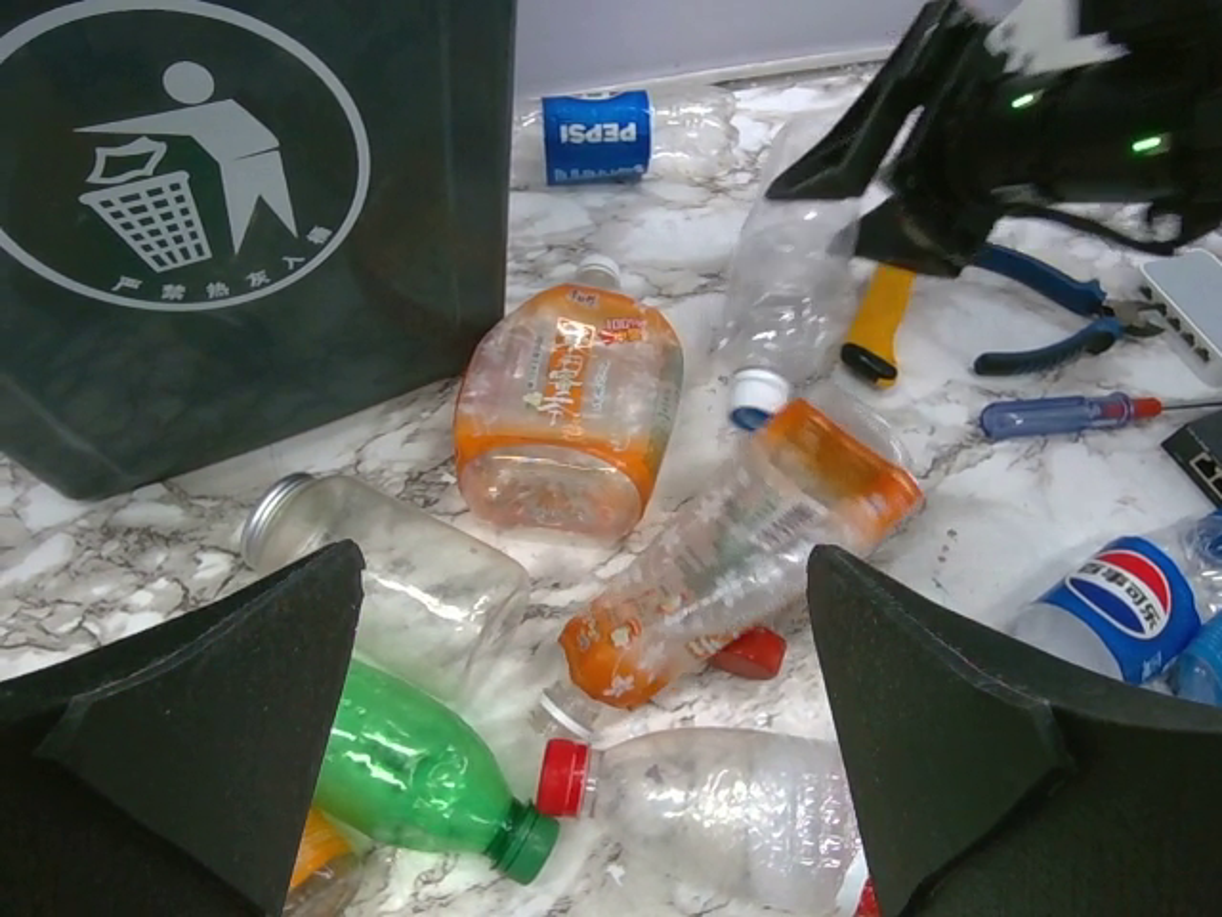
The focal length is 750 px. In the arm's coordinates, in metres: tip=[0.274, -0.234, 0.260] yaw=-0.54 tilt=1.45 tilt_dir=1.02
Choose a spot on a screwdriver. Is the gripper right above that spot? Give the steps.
Screwdriver: at (1060, 411)
Where the gripper would land: (556, 766)
Error right in the image ~ 0.310 m
Error up in the image ~ 0.222 m
Image right, in the arm's axes = (cos(yaw), sin(yaw)) = (cos(-0.54), sin(-0.54)) = (0.858, -0.514)
Image up, in the arm's axes = (-sin(yaw), cos(yaw)) = (0.514, 0.858)
Move = error right * image right + error up * image up = 0.310 * (0.858, -0.514) + 0.222 * (0.514, 0.858) = (0.380, 0.031) m
Goal = tip + move = (0.274, -0.234) + (0.380, 0.031) = (0.654, -0.203) m
Length of the move = sqrt(0.380**2 + 0.031**2) = 0.381 m
Lined up (within 0.02 m)? 0.381 >= 0.02, so no
